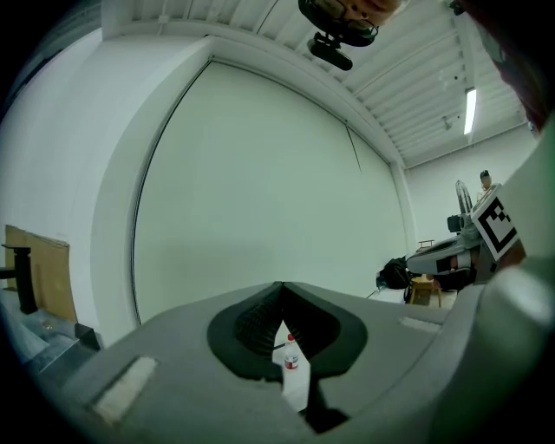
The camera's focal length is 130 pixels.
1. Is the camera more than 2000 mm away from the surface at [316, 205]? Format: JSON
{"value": false}
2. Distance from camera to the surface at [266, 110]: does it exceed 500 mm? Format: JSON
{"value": true}
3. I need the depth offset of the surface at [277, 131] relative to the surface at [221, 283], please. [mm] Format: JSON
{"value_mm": 294}
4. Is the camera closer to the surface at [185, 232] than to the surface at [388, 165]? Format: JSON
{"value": true}
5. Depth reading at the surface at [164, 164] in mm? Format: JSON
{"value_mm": 427}
